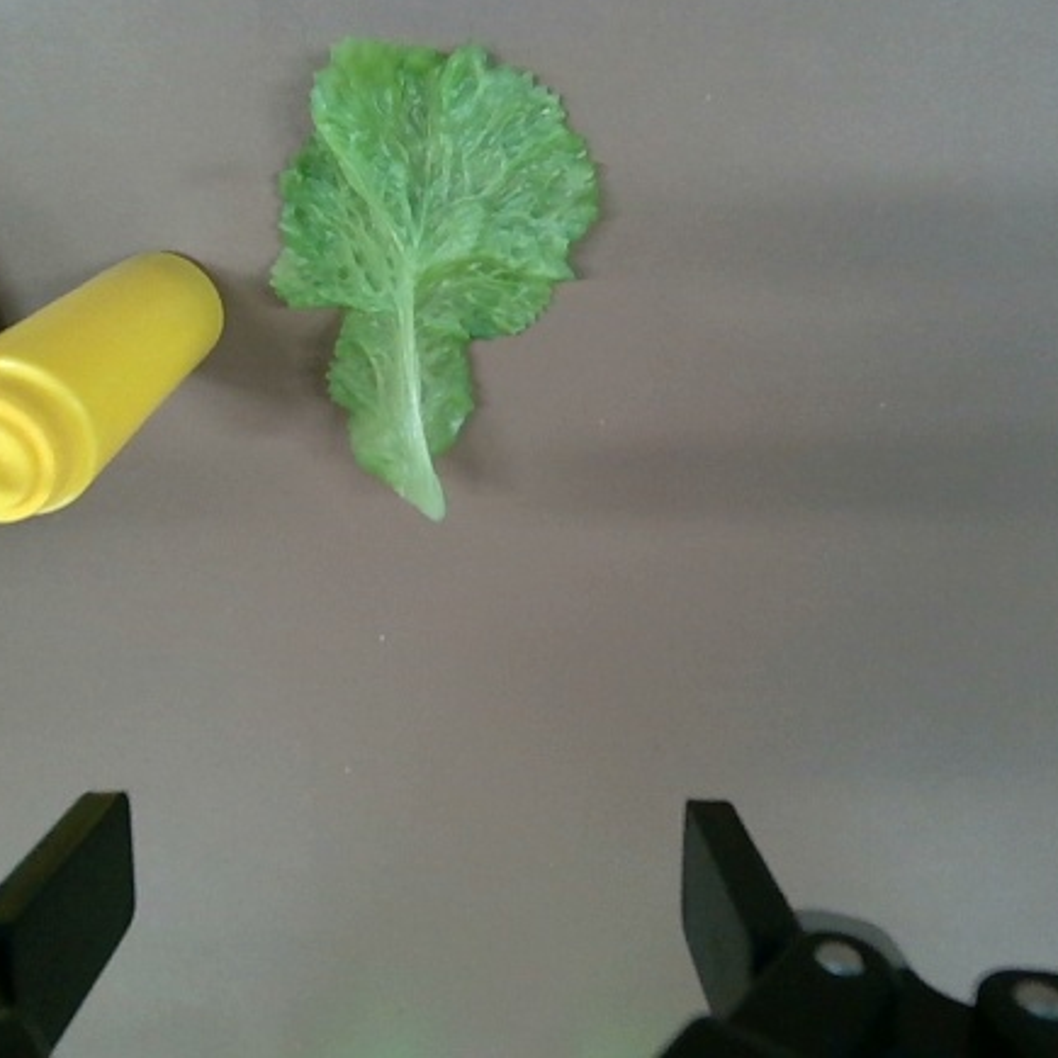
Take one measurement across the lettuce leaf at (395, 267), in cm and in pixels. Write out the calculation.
True size ~ 13.6 cm
Opposite edges: (330, 388), (503, 67)
Size in the image = sqrt((503 - 330)**2 + (388 - 67)**2) = 365 px
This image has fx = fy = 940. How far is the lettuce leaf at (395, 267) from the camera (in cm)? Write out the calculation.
Depth = focal length * true size / size in the image = 940 * 13.6 / 365 = 35.0 cm
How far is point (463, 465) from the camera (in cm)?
40.6
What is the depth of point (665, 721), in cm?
46.0
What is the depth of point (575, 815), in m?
0.49
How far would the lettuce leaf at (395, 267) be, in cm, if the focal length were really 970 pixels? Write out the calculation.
Depth = focal length * true size / size in the image = 970 * 13.6 / 365 = 36.1 cm
